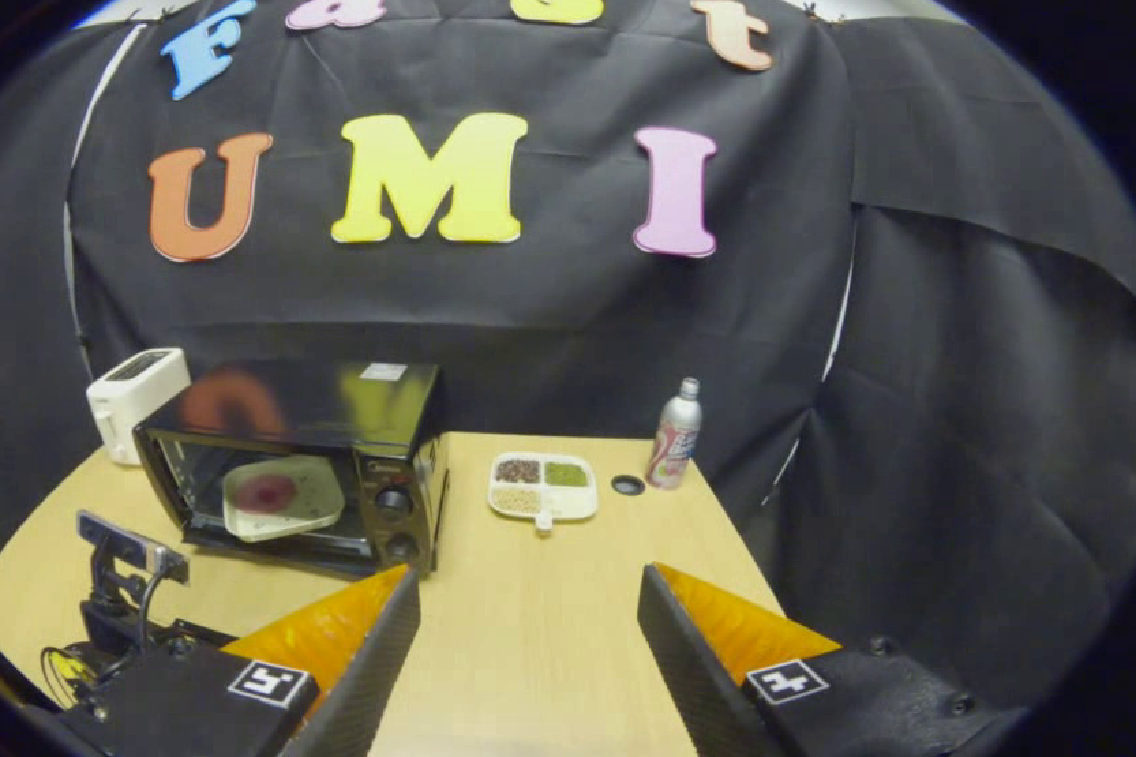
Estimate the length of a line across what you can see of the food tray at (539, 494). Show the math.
True size ≈ 15.7 cm
Opposite edges: (488, 488), (595, 495)
Size in the image = sqrt((595 - 488)^2 + (495 - 488)^2) = 107 px
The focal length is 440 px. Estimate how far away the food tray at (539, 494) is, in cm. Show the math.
Depth = focal length * true size / size in the image = 440 * 15.7 / 107 = 64.6 cm
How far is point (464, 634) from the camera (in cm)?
38.6
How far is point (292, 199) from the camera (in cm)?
63.1
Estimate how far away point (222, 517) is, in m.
0.443
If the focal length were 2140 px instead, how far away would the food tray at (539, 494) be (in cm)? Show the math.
Depth = focal length * true size / size in the image = 2140 * 15.7 / 107 = 314.0 cm
